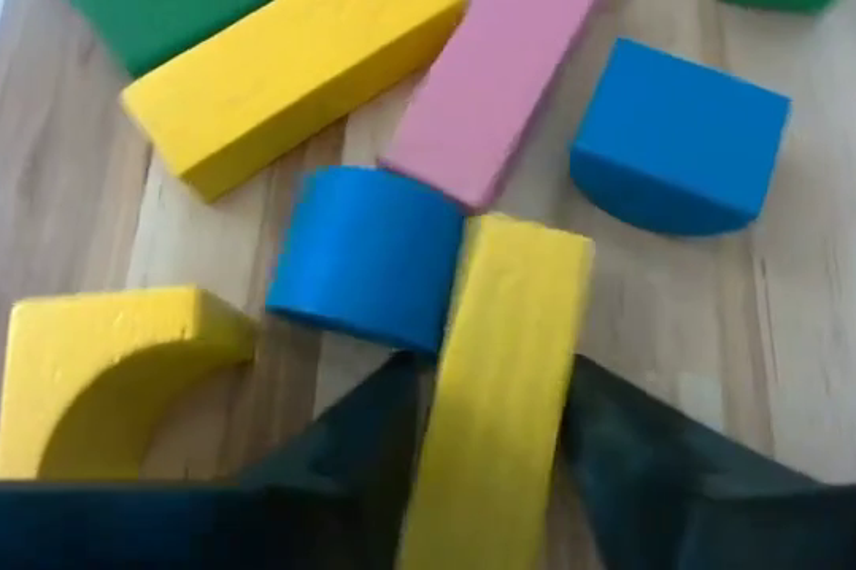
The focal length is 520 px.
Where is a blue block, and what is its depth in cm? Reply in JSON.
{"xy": [677, 142], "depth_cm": 8.9}
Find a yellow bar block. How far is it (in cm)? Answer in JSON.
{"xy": [480, 497], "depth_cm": 7.8}
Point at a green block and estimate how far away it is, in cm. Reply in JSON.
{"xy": [148, 29], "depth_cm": 10.1}
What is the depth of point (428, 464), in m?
0.083
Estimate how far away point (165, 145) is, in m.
0.093
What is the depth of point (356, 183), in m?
0.079
